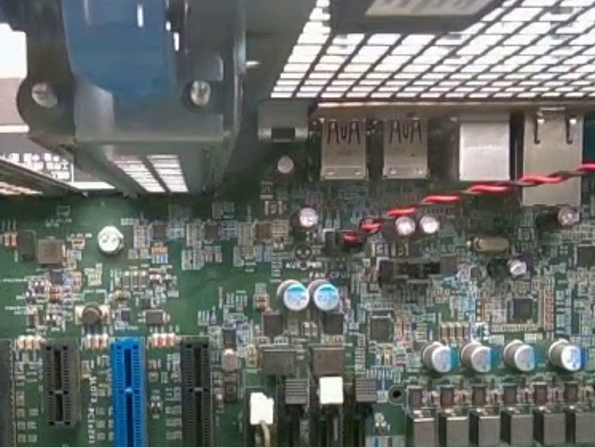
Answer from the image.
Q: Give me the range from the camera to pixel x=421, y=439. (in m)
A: Maybe 0.196 metres.
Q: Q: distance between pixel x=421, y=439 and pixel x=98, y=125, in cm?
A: 15.3 centimetres
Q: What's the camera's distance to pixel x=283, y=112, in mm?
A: I'd say 166 millimetres.
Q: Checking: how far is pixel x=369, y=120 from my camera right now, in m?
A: Around 0.192 metres.
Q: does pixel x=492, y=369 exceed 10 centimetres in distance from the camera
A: yes
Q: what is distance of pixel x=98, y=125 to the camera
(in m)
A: 0.083 metres or so.
